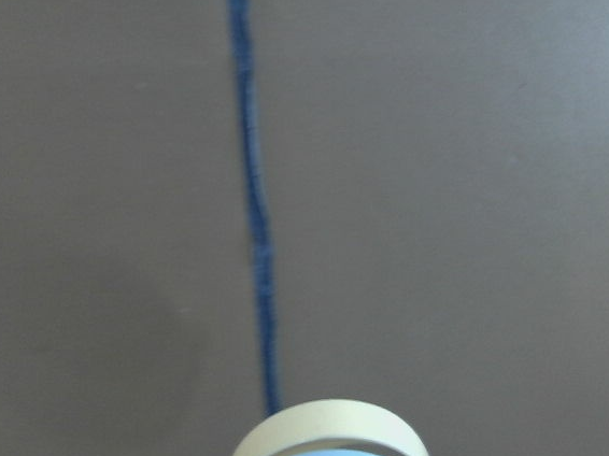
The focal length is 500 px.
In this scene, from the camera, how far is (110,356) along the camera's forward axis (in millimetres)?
206

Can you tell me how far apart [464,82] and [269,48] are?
10.0cm

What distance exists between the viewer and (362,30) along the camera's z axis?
0.236 metres

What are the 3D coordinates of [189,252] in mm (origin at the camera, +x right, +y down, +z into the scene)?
(-49, 10, 214)

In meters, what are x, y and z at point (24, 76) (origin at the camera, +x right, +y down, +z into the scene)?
(-0.110, -0.059, 0.194)

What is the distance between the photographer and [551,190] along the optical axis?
0.890ft

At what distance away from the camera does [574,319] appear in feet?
0.909

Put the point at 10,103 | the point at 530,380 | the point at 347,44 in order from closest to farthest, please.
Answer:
the point at 10,103
the point at 347,44
the point at 530,380

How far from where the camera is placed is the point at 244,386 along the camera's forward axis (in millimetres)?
221

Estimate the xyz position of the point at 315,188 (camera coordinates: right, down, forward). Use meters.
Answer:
(0.005, -0.018, 0.229)

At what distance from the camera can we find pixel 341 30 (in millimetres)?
232

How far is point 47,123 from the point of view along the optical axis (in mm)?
196

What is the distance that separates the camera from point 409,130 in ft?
0.802

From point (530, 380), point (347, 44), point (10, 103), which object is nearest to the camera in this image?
point (10, 103)

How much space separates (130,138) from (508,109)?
188 mm

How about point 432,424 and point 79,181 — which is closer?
point 79,181

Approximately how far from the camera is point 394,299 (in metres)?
0.243

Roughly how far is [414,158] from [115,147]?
138 millimetres

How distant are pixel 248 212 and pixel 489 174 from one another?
0.126 m

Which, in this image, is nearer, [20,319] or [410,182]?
[20,319]

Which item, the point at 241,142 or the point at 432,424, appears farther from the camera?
the point at 432,424

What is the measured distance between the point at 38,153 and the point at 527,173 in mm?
234

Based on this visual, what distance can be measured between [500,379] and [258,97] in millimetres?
188
